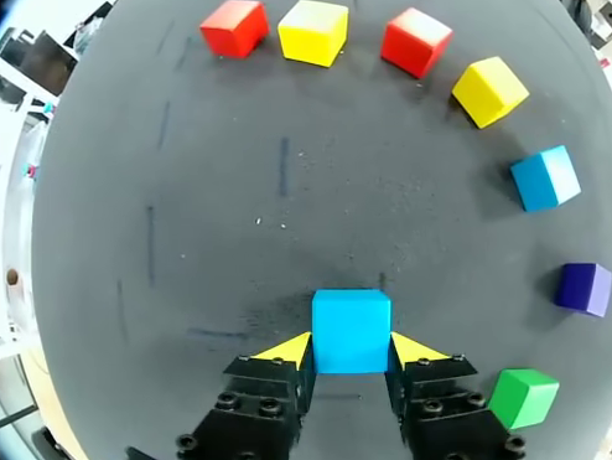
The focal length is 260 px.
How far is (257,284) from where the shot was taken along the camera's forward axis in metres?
0.13

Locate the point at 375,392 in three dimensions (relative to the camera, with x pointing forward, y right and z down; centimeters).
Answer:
(11.7, 3.4, 8.7)

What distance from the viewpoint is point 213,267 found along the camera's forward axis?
0.13m

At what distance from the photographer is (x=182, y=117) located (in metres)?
0.14

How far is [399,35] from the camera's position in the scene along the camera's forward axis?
4.24 inches

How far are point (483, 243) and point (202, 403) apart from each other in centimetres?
19.1

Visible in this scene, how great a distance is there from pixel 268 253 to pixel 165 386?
0.381 feet

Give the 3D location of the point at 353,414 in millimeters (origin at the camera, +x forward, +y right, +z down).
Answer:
(117, 22, 102)

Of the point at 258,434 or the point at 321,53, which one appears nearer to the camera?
the point at 258,434

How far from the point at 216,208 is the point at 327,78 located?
3.85 inches

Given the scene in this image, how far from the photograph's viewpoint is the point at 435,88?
0.13m

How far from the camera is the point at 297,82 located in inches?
5.44

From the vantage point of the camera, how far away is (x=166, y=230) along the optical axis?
13.8cm

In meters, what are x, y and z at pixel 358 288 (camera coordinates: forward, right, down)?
(0.123, 0.025, 0.029)

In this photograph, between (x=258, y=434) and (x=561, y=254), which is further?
(x=561, y=254)

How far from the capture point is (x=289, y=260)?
0.13m

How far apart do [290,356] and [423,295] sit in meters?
0.07

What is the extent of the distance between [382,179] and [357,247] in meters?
0.04

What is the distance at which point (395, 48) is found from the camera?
11.9 centimetres

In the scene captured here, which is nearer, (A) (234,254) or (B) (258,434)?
(B) (258,434)

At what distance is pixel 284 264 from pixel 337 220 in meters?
0.03
